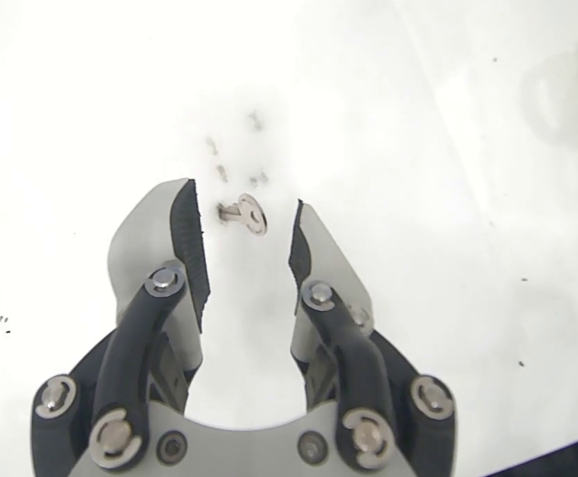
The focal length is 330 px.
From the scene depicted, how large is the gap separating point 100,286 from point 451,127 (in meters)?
0.195

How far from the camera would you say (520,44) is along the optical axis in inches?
5.84

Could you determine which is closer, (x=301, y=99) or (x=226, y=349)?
(x=301, y=99)

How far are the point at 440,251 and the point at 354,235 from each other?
42 millimetres

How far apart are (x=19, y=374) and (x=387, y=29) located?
278 millimetres

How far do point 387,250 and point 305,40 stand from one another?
0.107 m

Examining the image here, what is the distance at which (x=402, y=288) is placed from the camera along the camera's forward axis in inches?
6.70

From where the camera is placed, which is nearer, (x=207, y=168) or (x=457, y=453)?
(x=207, y=168)

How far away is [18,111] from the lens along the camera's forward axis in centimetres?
15.5

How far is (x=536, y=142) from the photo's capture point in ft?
0.515

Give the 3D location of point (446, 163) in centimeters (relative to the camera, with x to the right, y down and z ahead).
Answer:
(7.3, -3.5, 15.9)

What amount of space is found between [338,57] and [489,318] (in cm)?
14.6

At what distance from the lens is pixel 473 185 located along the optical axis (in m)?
0.161

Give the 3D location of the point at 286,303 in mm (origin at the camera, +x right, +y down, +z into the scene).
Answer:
(-2, 33, 172)

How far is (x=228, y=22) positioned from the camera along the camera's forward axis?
14.6 cm

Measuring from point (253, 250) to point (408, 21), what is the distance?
0.129 metres

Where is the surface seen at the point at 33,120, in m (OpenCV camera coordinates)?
(-0.135, -0.062, 0.156)

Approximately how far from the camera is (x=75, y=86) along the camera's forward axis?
0.499 feet

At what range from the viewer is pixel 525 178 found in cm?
16.0

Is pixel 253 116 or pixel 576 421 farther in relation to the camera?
pixel 576 421

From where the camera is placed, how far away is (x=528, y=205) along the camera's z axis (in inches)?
6.40
